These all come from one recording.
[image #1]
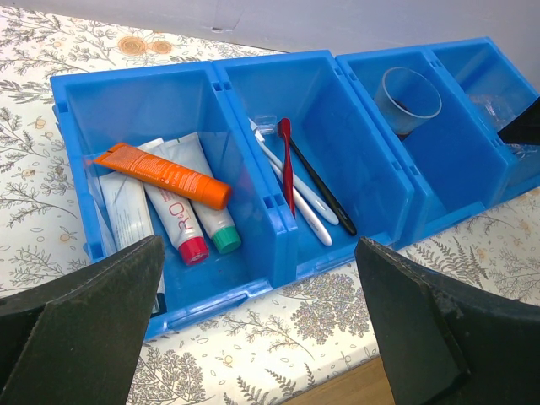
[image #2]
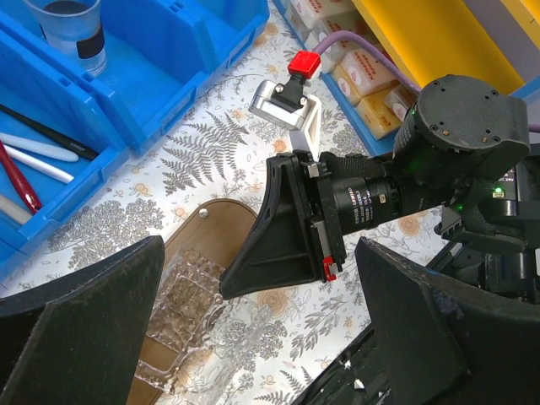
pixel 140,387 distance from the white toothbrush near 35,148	30 cm
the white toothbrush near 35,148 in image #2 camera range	39 cm
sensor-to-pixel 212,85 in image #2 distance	51 cm
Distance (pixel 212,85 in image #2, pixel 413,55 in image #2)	29 cm
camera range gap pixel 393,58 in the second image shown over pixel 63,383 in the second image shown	37 cm
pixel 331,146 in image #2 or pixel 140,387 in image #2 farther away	Pixel 331,146 in image #2
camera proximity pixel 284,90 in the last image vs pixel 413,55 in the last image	Pixel 284,90 in the last image
